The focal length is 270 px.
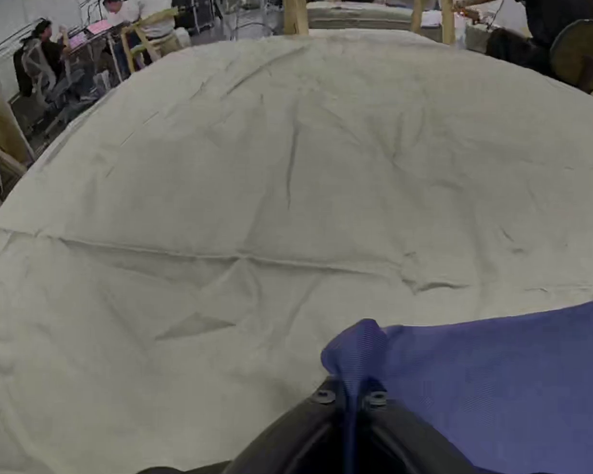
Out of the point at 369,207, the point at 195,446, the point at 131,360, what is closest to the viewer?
the point at 195,446

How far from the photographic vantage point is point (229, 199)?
0.588 feet

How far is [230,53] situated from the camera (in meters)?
0.48

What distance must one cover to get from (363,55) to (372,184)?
0.35m

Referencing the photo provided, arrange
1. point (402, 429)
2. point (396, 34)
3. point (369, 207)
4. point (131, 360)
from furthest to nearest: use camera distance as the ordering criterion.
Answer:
point (396, 34) > point (369, 207) > point (131, 360) > point (402, 429)

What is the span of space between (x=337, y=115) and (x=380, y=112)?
44 millimetres

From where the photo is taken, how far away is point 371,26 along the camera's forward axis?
46.88 inches

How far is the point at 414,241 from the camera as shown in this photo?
0.462ft

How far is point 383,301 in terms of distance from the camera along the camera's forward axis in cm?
12.1

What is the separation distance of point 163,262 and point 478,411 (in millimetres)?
180

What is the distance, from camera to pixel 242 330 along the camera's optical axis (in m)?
0.12

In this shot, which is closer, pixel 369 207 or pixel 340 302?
pixel 340 302

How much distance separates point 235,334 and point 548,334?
0.526ft

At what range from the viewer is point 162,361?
0.12m

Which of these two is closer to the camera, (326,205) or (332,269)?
(332,269)

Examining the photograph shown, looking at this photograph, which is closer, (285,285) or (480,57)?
(285,285)

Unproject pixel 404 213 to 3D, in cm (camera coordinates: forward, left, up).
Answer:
(15.4, -6.4, 1.5)

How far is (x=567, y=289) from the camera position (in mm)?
104

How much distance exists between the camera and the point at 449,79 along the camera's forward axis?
31.8 cm

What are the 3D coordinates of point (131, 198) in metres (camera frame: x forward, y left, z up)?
(0.198, 0.133, 0.032)

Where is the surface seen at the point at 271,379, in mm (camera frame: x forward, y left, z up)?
(106, 13, -59)

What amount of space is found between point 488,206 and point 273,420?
17.9 centimetres

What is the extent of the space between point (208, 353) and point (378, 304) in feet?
0.27
